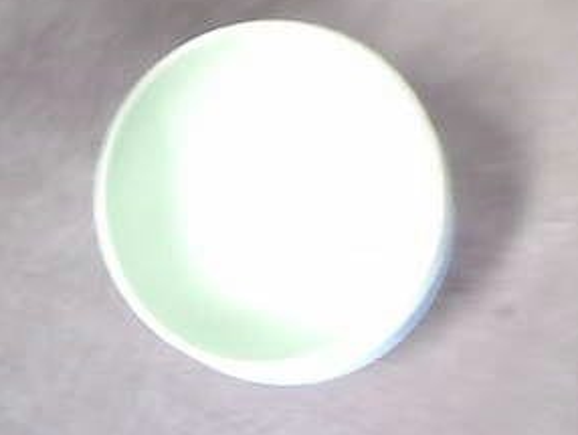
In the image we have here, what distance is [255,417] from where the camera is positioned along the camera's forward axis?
1.355ft

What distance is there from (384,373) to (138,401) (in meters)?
0.12

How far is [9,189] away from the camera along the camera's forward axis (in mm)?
471

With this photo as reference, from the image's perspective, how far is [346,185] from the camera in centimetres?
43.5

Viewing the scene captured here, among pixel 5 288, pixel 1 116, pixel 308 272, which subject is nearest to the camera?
pixel 308 272

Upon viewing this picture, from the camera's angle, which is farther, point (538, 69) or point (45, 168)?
point (45, 168)

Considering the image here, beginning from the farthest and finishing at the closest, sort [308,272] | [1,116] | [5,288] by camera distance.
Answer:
[1,116], [5,288], [308,272]

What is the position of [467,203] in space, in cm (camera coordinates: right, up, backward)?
(8.4, 0.7, -42.5)

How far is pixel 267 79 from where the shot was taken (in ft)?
1.49

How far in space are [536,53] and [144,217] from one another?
203 millimetres

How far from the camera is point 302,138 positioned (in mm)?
446

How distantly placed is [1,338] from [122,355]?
0.06 metres

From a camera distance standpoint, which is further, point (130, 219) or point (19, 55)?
point (19, 55)

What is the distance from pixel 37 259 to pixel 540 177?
9.71 inches

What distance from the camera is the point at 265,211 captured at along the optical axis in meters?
0.44

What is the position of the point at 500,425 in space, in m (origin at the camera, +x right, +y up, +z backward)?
(0.093, -0.092, -0.392)

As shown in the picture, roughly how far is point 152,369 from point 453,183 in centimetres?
16.7

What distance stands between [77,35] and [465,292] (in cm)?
24.2

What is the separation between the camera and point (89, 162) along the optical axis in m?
0.47

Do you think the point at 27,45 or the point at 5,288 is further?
the point at 27,45

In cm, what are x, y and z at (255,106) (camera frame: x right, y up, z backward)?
(-1.6, 5.4, -45.4)

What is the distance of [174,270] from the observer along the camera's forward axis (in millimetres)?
427

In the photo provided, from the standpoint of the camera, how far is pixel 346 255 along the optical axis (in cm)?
42.4
